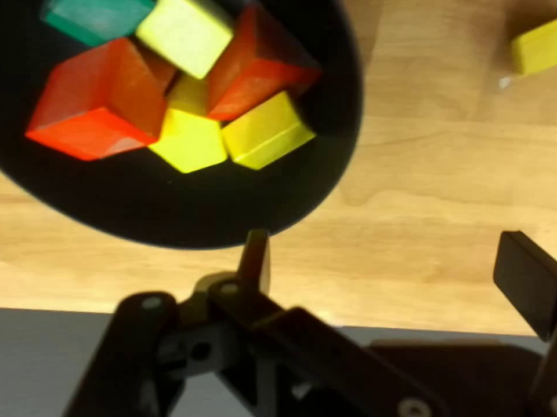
Question: How far does the camera sit from point [74, 308]?
A) 19.9 cm B) 85.8 cm C) 41.3 cm D) 9.6 cm
Answer: C) 41.3 cm

Question: Would you say the yellow block seen at [268, 130] sits under 8 cm away from the camera?
A) Yes B) No
Answer: B) No

Question: Tell me how much more distant point [284, 266] is than point [266, 145].
A) 8.2 cm B) 13.9 cm
Answer: B) 13.9 cm

Question: In terms of distance to the camera, which is greater: point [474, 108] or the red block seen at [91, 110]?
A) point [474, 108] B) the red block seen at [91, 110]
Answer: A) point [474, 108]

Question: How far away does point [18, 134] sit from the point where this was shot?
A) 21.1 cm B) 36.7 cm
Answer: A) 21.1 cm

Question: Please report the distance between the lens and point [26, 79].
A) 35.6 cm B) 20.8 cm
Answer: B) 20.8 cm

Question: please estimate depth for point [275, 141]
A) 12.5 cm B) 7.7 cm C) 20.3 cm
Answer: C) 20.3 cm

Question: How far apart, point to point, are the red block seen at [91, 110] and the yellow block seen at [268, 130]?
A) 0.9 cm B) 3.7 cm C) 1.9 cm D) 7.5 cm
Answer: D) 7.5 cm

